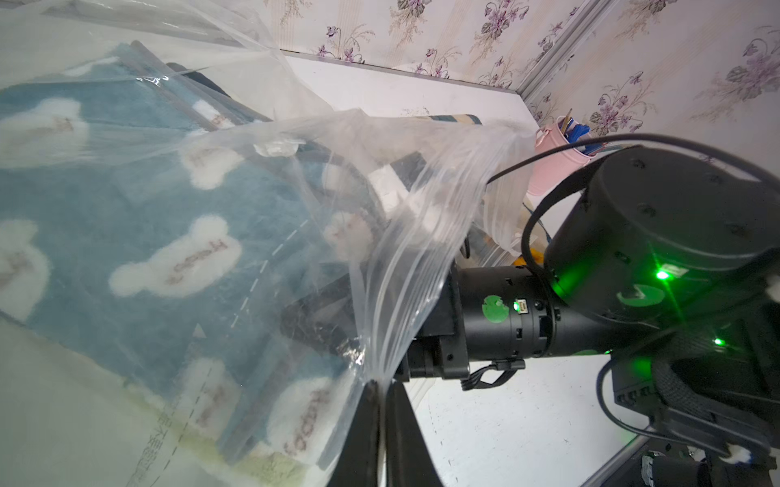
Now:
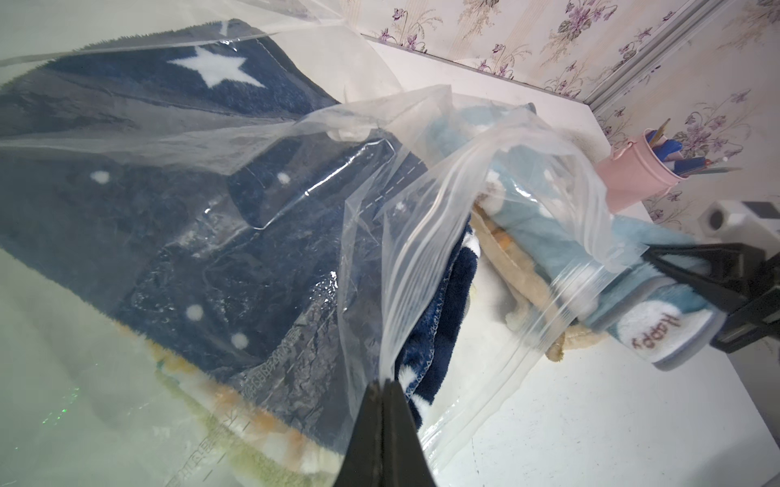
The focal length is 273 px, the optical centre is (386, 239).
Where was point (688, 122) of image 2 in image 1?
[600, 103]
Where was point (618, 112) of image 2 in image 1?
[546, 98]
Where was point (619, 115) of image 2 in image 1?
[547, 101]
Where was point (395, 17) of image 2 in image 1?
[329, 34]
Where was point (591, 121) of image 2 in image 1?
[522, 109]
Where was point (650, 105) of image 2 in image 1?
[570, 90]
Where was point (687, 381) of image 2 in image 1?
hidden
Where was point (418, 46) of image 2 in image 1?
[356, 58]
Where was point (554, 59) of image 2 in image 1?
[483, 57]
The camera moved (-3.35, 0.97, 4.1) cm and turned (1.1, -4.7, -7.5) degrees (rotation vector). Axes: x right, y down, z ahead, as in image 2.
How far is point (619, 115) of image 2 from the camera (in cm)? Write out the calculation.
In image 1: (547, 101)
Lens distortion: small, but non-square pixels can throw off triangulation
Depth ≈ 68.1 cm
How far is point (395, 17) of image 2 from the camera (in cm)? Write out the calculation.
In image 1: (329, 34)
Lens distortion: small, but non-square pixels can throw off triangulation
Depth ≈ 48.3 cm
